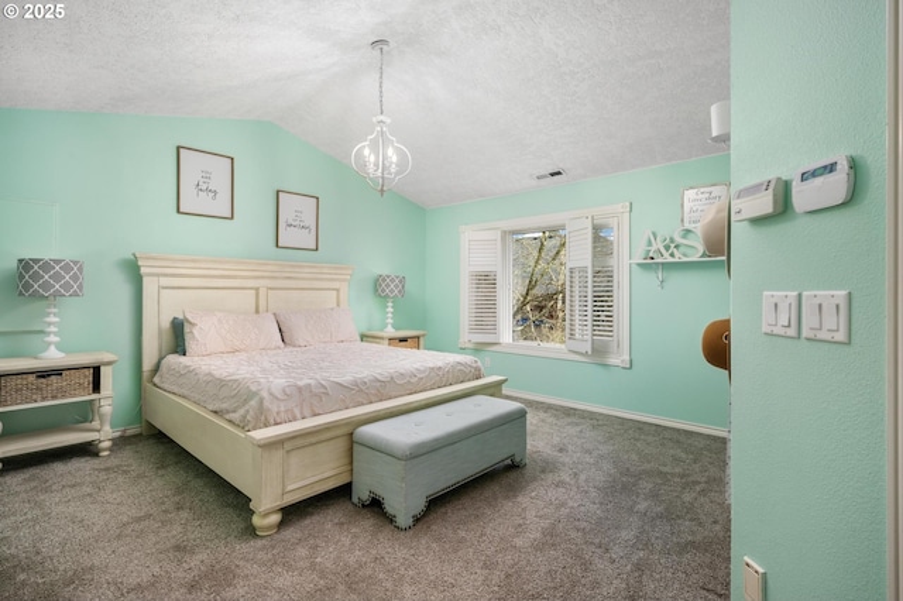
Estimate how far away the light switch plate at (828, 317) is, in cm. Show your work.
Edge pixels: (826, 290), (826, 341)
Real size ≈ 11.8 cm
Size in pixels = 341 − 290 = 51 px
Focal length ≈ 440 px
Depth = focal length × real size / size in pixels = 440 × 11.8 / 51 = 101.8 cm
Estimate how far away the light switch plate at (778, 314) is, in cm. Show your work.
Edge pixels: (781, 291), (781, 336)
Real size ≈ 11.8 cm
Size in pixels = 336 − 291 = 45 px
Depth = focal length × real size / size in pixels = 440 × 11.8 / 45 = 115.4 cm
